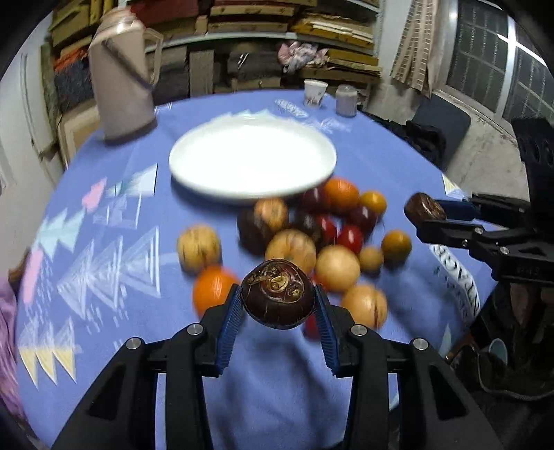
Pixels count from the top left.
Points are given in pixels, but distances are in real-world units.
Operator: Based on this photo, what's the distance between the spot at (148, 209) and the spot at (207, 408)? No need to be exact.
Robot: Roughly 0.25 m.
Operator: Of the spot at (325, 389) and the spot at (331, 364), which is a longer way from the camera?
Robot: the spot at (325, 389)
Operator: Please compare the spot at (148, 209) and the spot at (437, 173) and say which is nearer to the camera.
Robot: The spot at (148, 209), I think.
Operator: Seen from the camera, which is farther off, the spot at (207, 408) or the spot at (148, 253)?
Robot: It would be the spot at (148, 253).
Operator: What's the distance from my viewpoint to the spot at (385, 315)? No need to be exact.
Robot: Somewhere near 0.15 m.
